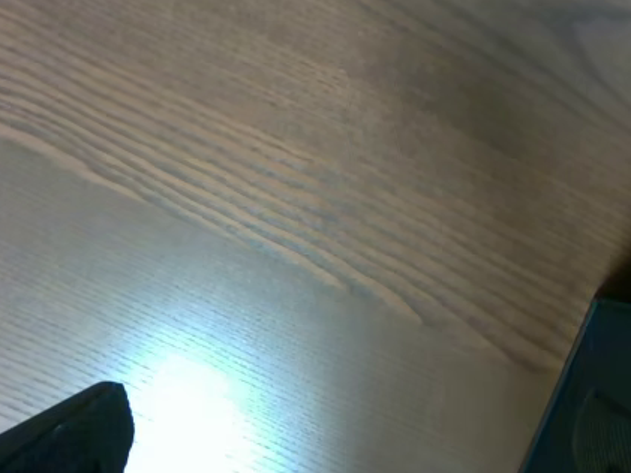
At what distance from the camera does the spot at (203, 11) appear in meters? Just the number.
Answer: 0.353
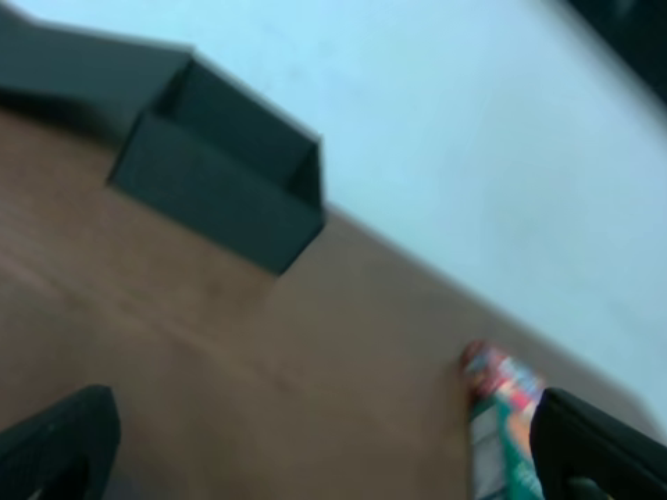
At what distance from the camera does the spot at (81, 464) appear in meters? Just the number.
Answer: 0.082
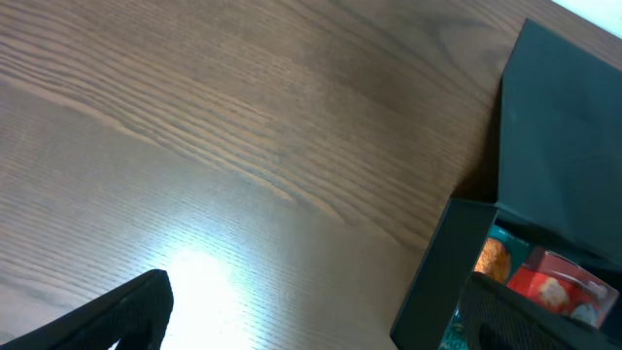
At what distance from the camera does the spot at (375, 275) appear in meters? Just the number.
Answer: 0.372
